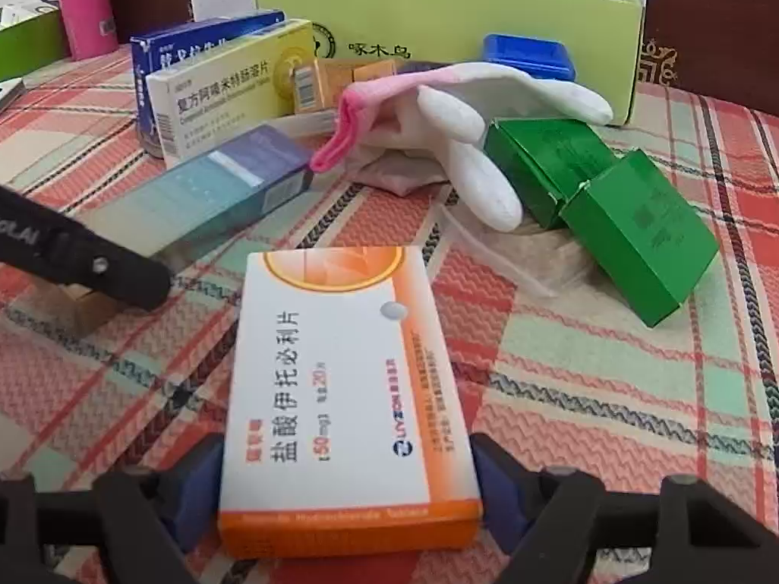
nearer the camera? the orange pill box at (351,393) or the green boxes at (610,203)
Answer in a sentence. The nearer one is the orange pill box.
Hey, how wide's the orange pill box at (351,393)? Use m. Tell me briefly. Probably around 0.059 metres.
